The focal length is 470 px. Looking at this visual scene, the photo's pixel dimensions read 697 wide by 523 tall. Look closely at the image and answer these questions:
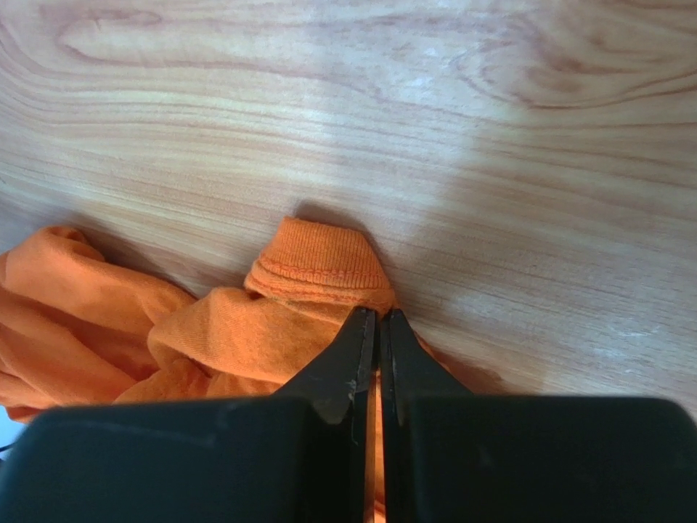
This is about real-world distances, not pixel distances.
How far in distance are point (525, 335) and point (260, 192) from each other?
8.9cm

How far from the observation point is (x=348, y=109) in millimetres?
111

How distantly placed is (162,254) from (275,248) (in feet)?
0.26

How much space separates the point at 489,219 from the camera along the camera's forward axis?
0.358 feet

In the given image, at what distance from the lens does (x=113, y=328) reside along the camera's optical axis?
24.0 centimetres

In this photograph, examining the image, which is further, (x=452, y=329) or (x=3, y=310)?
(x=3, y=310)

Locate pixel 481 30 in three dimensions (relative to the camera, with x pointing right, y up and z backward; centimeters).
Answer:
(2.5, 4.3, -8.5)

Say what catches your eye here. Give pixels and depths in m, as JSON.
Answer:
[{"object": "ribbed hem", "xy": [321, 264], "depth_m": 0.140}]

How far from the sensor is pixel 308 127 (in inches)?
4.74

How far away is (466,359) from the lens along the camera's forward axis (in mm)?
148

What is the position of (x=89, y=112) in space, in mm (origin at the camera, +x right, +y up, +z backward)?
(-87, 51, -164)

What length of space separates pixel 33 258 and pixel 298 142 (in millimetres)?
177

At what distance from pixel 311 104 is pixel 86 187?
131 millimetres

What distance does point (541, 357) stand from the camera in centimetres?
13.1

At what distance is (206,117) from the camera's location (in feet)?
0.45

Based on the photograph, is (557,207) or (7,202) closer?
(557,207)

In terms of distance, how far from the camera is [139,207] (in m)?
0.19

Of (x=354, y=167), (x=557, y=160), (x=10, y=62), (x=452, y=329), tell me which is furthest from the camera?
(x=10, y=62)
